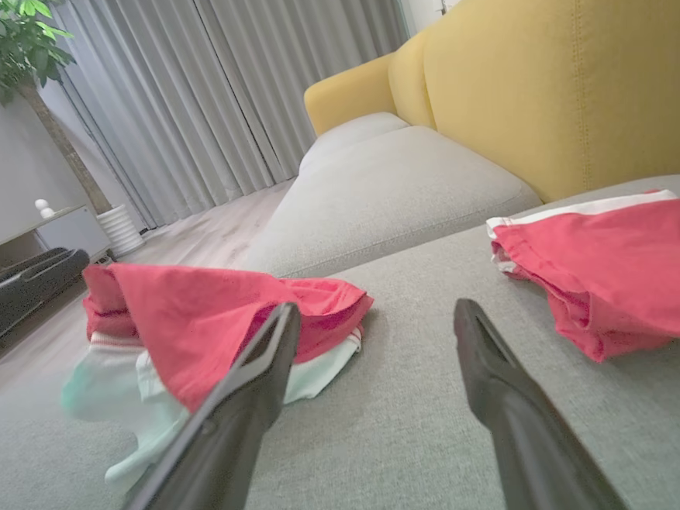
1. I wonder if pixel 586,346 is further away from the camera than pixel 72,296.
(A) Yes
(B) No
(B) No
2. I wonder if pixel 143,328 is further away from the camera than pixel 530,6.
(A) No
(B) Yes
(A) No
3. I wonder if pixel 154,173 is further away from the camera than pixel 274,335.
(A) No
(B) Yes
(B) Yes
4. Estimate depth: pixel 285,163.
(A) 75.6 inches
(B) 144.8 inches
(B) 144.8 inches
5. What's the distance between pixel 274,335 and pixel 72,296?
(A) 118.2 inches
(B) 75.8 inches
(A) 118.2 inches
